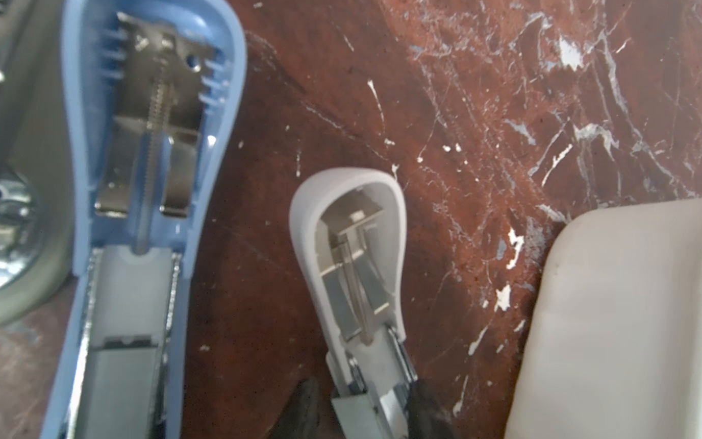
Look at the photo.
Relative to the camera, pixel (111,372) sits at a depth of 0.076 m.
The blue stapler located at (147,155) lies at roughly 0.073 m from the camera.
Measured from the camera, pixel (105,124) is 0.068 m away.
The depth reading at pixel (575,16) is 0.176 m.
